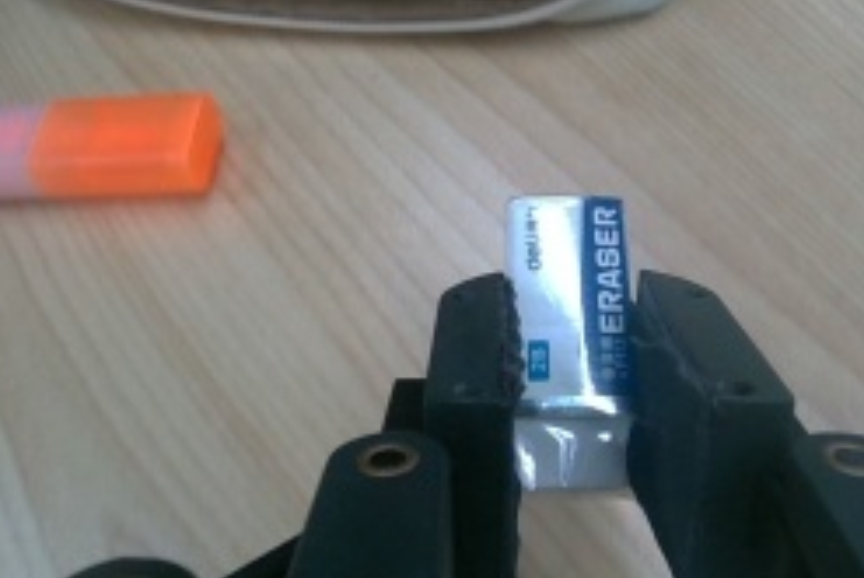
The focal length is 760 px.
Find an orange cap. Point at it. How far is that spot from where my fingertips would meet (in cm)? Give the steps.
Where the fingertips would meet: pixel (566, 337), depth ≈ 11.2 cm
Orange cap: pixel (134, 145), depth ≈ 17.4 cm
Forward = object depth − fingertip depth = 17.4 − 11.2 = 6.2 cm
Right of the fingertips ≈ -9.4 cm
Down from the fingertips ≈ -4.0 cm
Total distance = √(forward² + right² + down²) = √(6.2² + (-9.4)² + (-4.0)²) = 11.9 cm
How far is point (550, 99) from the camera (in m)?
0.189
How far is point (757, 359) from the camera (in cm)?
7.7
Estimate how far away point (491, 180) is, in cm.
17.9
